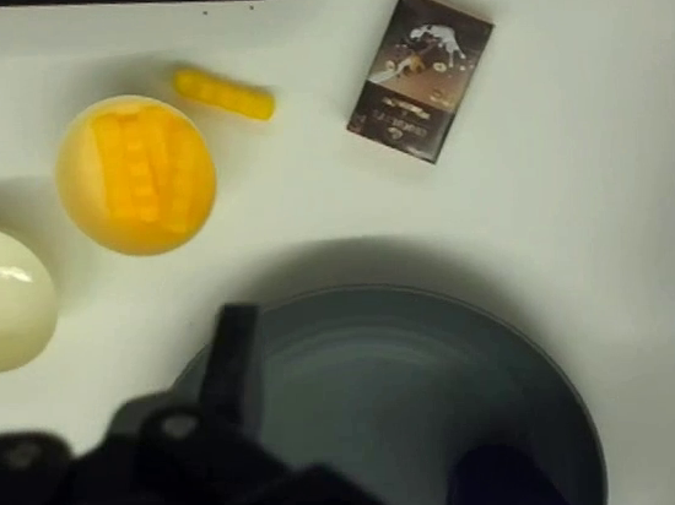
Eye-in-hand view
From the viewpoint of the camera, is the small brown box at pixel [422, 76] to the right or left of the small cream bowl at pixel [79, 186]? Answer in JSON.
=> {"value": "right"}
To get the small cream bowl at pixel [79, 186] onto the small brown box at pixel [422, 76], is the required image direction down or up? Answer in JSON.
=> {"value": "up"}
With the gripper camera view in mind, would the small brown box at pixel [422, 76] be narrower than 0.037 m? Answer in JSON.
=> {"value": false}
Is the small cream bowl at pixel [79, 186] more than 0.03 m wide? Answer in JSON.
=> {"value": true}
